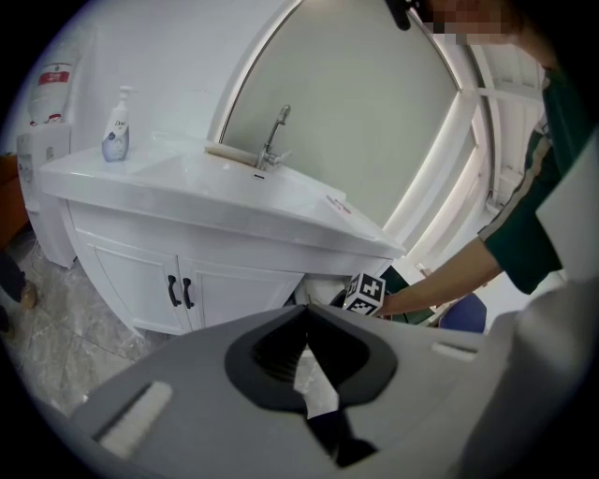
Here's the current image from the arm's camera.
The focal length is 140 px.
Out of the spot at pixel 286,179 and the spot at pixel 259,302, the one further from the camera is the spot at pixel 286,179.
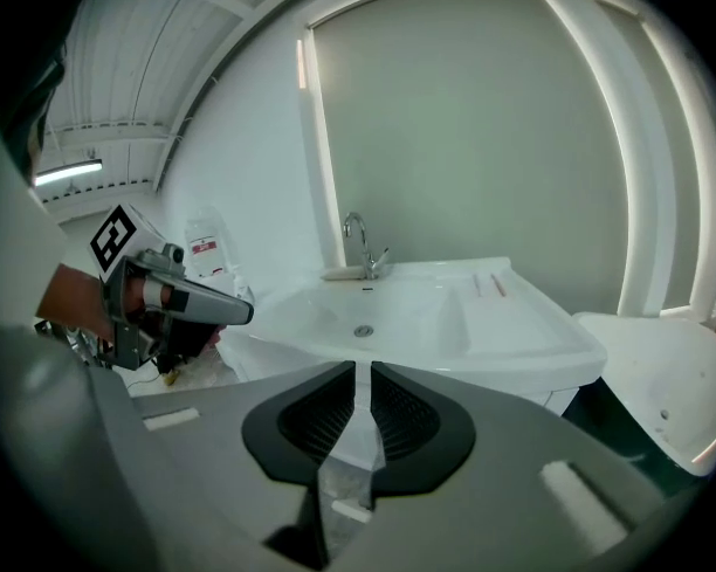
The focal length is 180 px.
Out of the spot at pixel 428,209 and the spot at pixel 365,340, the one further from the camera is the spot at pixel 428,209.
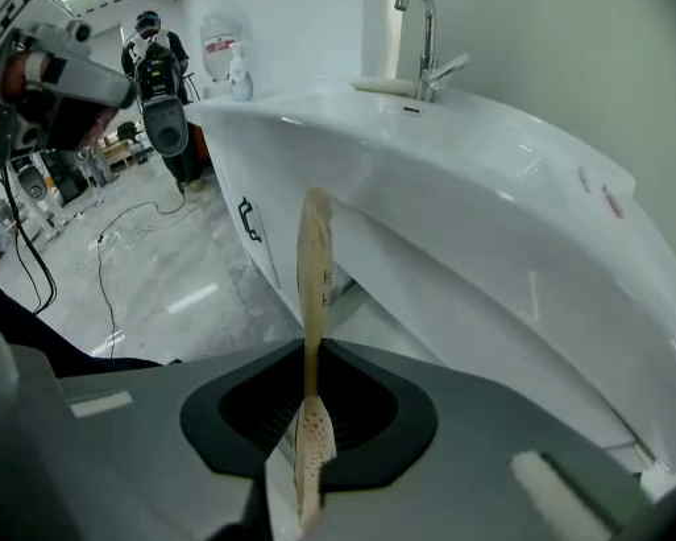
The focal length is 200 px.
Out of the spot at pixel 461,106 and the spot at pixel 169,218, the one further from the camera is the spot at pixel 169,218.
